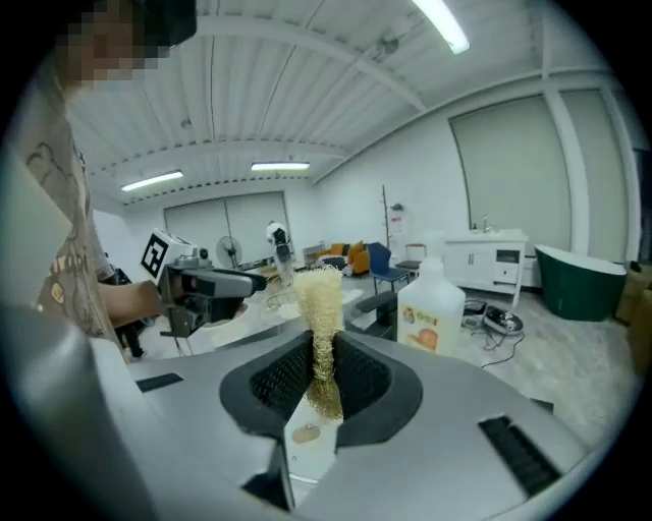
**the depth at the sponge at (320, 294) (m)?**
It's roughly 0.105 m from the lens.

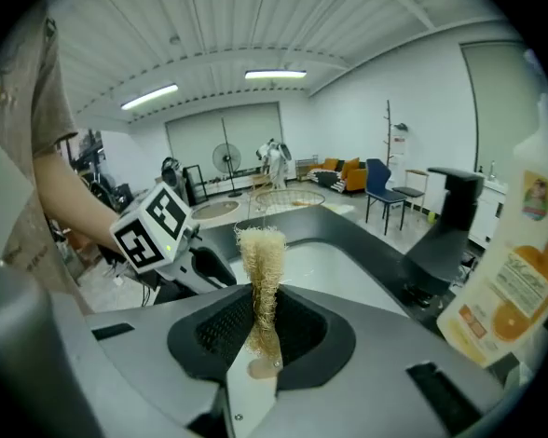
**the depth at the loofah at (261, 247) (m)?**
It's roughly 0.110 m from the lens.

